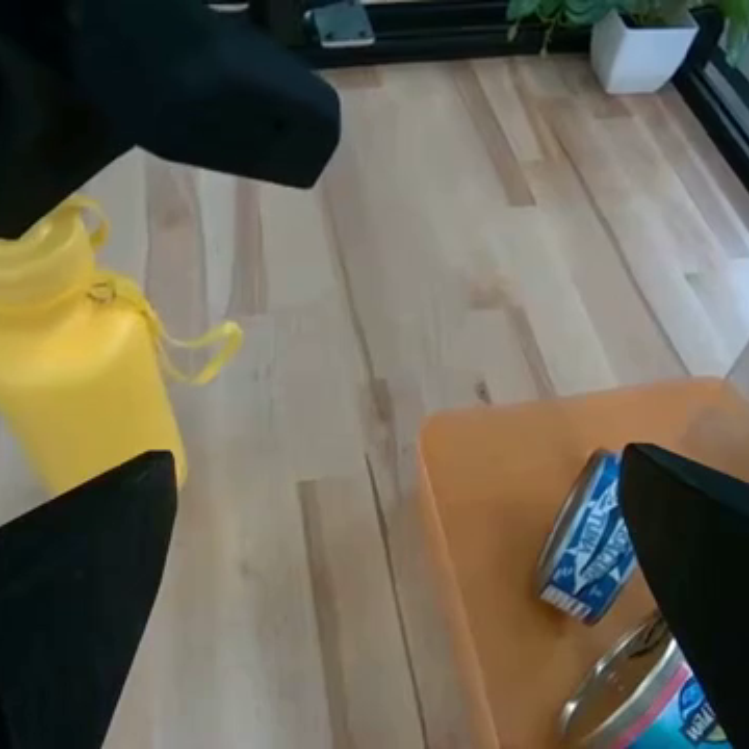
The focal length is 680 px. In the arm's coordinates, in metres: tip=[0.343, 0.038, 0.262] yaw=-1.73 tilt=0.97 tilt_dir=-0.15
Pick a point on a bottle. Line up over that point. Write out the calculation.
Bottle: pixel (69, 342)
Spot straight below the gripper: (382, 722)
Offset right in the picture ~ -0.119 m
Offset up in the picture ~ 0.105 m
Picture right, in the arm's axes = (cos(yaw), sin(yaw)) = (cos(-1.73), sin(-1.73)) = (-0.159, -0.987)
Picture up, in the arm's axes = (-sin(yaw), cos(yaw)) = (0.987, -0.159)
Move = offset right * picture right + offset up * picture up = -0.119 * (-0.159, -0.987) + 0.105 * (0.987, -0.159) = (0.123, 0.101) m
Target = tip + move = (0.343, 0.038) + (0.123, 0.101) = (0.466, 0.139) m
Length of the move = sqrt(0.123**2 + 0.101**2) = 0.159 m
Lined up before moving (within 0.02 m)? 0.159 >= 0.02, so no
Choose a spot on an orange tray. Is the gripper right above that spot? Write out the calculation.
Orange tray: pixel (504, 454)
Spot straight below the gripper: (382, 722)
Offset right in the picture ~ 0.074 m
Offset up in the picture ~ 0.139 m
Picture right, in the arm's axes = (cos(yaw), sin(yaw)) = (cos(-1.73), sin(-1.73)) = (-0.159, -0.987)
Picture up, in the arm's axes = (-sin(yaw), cos(yaw)) = (0.987, -0.159)
Move = offset right * picture right + offset up * picture up = 0.074 * (-0.159, -0.987) + 0.139 * (0.987, -0.159) = (0.125, -0.095) m
Target = tip + move = (0.343, 0.038) + (0.125, -0.095) = (0.468, -0.057) m
Length of the move = sqrt(0.125**2 + (-0.095)**2) = 0.157 m
Lined up (within 0.02 m)? 0.157 >= 0.02, so no
